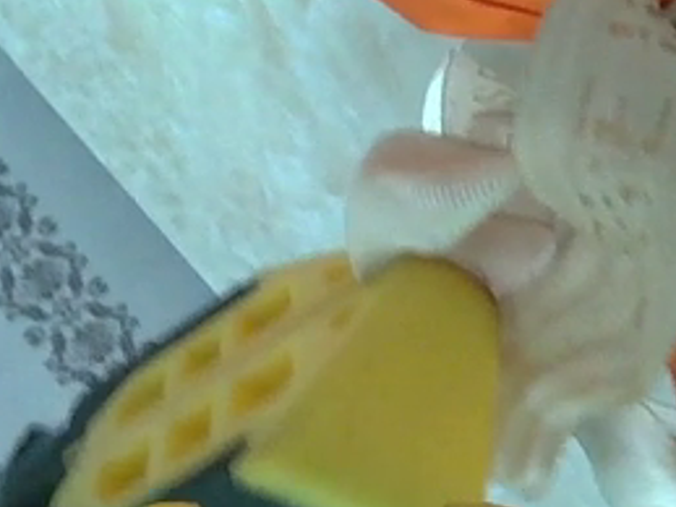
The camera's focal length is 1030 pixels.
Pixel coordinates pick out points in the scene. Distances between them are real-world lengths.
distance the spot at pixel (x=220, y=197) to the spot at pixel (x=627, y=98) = 0.398 meters
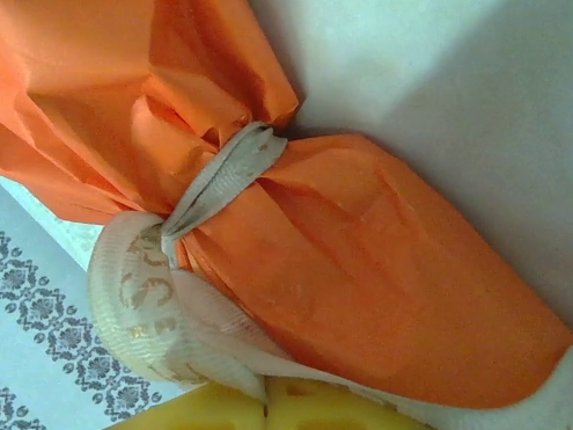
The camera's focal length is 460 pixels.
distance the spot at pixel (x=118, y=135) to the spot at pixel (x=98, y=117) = 0.005 meters
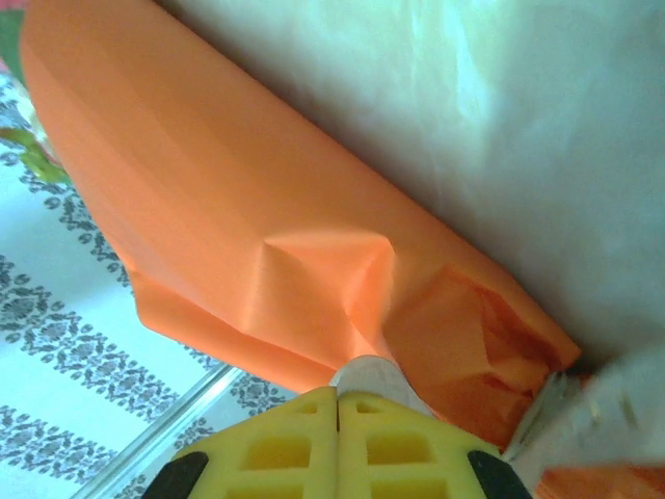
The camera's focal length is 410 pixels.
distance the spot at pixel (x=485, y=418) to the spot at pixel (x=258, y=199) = 0.095 meters
